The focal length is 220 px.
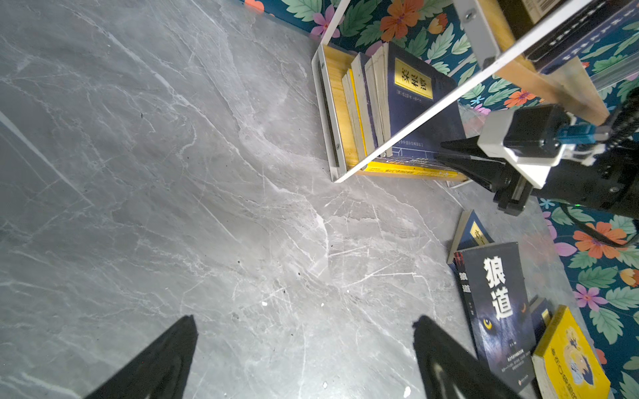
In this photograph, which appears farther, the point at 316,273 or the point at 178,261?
the point at 316,273

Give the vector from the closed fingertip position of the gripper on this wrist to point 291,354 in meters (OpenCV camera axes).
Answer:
(-0.015, 0.094, 0.133)

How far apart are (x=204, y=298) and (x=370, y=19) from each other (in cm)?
50.0

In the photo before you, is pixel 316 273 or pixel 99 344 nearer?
pixel 99 344

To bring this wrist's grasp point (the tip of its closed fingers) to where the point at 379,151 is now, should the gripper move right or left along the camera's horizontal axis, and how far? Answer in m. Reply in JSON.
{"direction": "right", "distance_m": 0.081}

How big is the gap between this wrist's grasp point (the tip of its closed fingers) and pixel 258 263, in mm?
157

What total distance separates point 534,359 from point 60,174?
68.0cm

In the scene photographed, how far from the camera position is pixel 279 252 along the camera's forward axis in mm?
255

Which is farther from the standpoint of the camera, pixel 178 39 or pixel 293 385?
pixel 178 39

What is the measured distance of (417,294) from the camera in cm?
32.9

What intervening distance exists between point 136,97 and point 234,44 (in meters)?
0.152

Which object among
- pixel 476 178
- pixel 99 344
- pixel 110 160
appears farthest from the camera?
pixel 476 178

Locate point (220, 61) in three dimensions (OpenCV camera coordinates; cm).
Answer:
(-11.5, -17.6, 29.7)

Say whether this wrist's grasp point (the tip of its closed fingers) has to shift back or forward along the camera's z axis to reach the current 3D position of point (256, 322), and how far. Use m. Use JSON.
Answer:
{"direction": "forward", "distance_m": 0.129}

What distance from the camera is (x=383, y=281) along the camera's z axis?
0.307 metres

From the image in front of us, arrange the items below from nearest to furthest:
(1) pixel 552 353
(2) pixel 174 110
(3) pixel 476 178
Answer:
1. (2) pixel 174 110
2. (3) pixel 476 178
3. (1) pixel 552 353

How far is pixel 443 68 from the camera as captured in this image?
1.723ft

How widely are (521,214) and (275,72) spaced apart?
2.212 feet

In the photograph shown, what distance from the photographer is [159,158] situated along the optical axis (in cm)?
23.0

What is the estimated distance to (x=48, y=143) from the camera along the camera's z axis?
194 millimetres

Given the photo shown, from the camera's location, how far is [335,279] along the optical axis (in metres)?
0.276

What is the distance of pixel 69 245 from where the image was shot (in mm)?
181

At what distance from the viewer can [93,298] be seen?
178mm

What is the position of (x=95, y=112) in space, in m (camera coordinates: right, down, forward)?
(-0.205, -0.082, 0.216)

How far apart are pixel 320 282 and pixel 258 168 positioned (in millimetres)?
149

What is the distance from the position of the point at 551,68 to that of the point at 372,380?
318 millimetres

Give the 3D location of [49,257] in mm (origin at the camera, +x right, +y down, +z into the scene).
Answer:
(-201, 40, 174)
